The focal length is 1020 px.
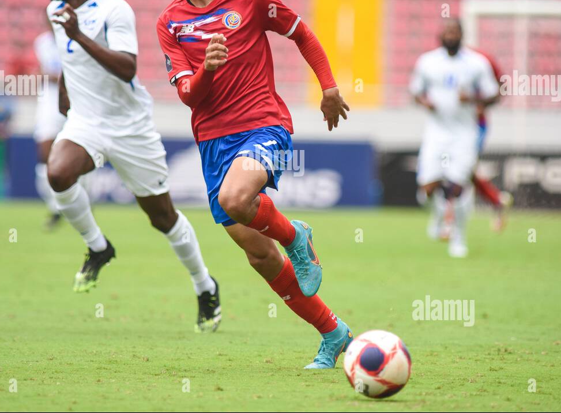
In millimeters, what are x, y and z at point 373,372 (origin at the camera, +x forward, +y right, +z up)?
(4768, 434, -777)

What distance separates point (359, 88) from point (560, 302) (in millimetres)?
13838

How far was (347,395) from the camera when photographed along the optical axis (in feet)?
16.1

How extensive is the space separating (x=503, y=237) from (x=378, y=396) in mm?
10490

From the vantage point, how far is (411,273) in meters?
10.6

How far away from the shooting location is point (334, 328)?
5.71m

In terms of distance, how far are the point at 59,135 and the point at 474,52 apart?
728 centimetres

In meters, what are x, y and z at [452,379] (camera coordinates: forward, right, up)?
(5.34, 0.90, -0.91)

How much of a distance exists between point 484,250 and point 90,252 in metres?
7.17

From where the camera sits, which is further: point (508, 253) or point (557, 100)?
point (557, 100)

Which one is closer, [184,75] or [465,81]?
[184,75]

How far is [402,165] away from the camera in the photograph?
19.0m

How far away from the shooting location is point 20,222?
49.9 feet

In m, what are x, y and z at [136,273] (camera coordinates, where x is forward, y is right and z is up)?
(10.29, -1.45, -0.67)

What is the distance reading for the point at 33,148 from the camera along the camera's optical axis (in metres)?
18.5

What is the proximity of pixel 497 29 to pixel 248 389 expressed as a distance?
599 inches

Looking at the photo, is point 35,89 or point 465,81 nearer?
point 465,81

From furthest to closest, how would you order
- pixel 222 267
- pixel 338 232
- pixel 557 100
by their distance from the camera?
pixel 557 100 → pixel 338 232 → pixel 222 267

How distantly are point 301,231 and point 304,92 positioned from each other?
16.8 meters

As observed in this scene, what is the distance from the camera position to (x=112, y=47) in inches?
273

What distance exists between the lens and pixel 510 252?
12.8 m

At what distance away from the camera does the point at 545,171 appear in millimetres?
18276

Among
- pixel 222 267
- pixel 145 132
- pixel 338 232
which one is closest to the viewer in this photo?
pixel 145 132
